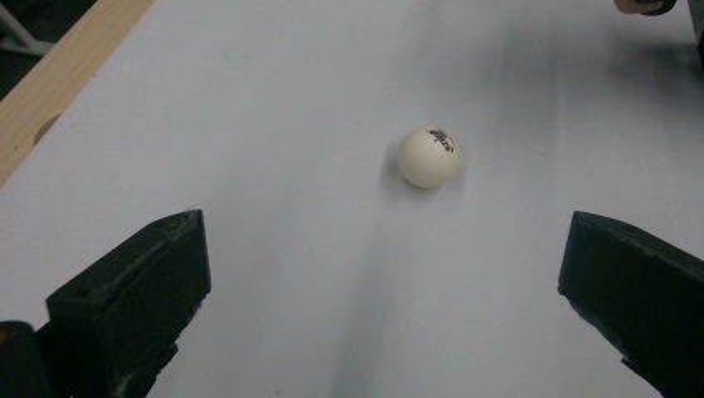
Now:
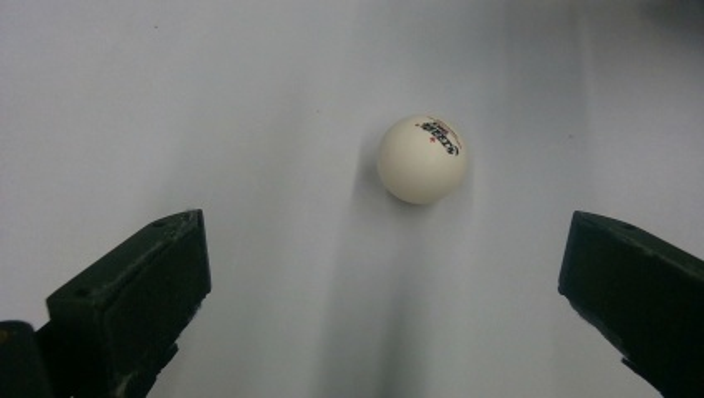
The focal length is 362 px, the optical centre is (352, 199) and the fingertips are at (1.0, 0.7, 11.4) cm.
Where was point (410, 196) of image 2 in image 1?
[420, 182]
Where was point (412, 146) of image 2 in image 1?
[421, 146]
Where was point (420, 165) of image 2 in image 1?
[427, 159]
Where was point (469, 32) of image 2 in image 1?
[473, 72]
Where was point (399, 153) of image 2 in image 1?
[412, 151]
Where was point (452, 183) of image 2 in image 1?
[450, 172]
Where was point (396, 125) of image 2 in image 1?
[412, 131]
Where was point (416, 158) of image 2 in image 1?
[424, 154]
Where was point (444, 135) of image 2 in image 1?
[443, 138]
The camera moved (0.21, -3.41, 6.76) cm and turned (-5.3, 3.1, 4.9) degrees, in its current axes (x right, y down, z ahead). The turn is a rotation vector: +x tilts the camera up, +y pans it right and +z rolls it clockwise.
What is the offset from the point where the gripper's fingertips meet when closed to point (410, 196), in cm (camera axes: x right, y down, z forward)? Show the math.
Match in image 1: (420, 182)
Lens distortion: small
With the camera's turn undone = (420, 182) rotated by (5.3, -3.1, -4.9) degrees = (397, 144)
Disparity in y = 144 - 196 = -52 px
Pixels from centre = 144 - 199 = -55 px
Depth = (focal length * move down - pixels from centre * move ahead) / disparity = (362 * (-3.41) - (-55) * 6.76) / (-52) = (-1234.42 - (-371.8)) / (-52) = -862.62 / (-52) = 16.6 cm
Right of the camera = (x - centre x) * depth / focal length = (410 - 352) * 16.6 / 362 = 2.7 cm
Down from the camera = (y - centre y) * depth / focal length = (196 - 199) * 16.6 / 362 = -0.1 cm
From the fingertips = (right, down, depth) - fingertips = (2.7, -0.1, 16.6) - (1.0, 0.7, 11.4) = (1.7, -0.8, 5.2) cm
Would the fingertips close on that exact spot? no
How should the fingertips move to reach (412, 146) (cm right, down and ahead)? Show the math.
Match in image 1: (421, 146)
Lens distortion: small
With the camera's turn undone = (421, 146) rotated by (5.3, -3.1, -4.9) degrees = (396, 107)
Disparity in y = 107 - 146 = -39 px
Pixels from centre = 107 - 199 = -92 px
Depth = (focal length * move down - pixels from centre * move ahead) / disparity = (362 * (-3.41) - (-92) * 6.76) / (-39) = (-1234.42 - (-621.92)) / (-39) = -612.5 / (-39) = 15.7 cm
Right of the camera = (x - centre x) * depth / focal length = (412 - 352) * 15.7 / 362 = 2.6 cm
Down from the camera = (y - centre y) * depth / focal length = (146 - 199) * 15.7 / 362 = -2.3 cm
From the fingertips = (right, down, depth) - fingertips = (2.6, -2.3, 15.7) - (1.0, 0.7, 11.4) = (1.6, -3.0, 4.3) cm
Would the fingertips close on that exact spot? no
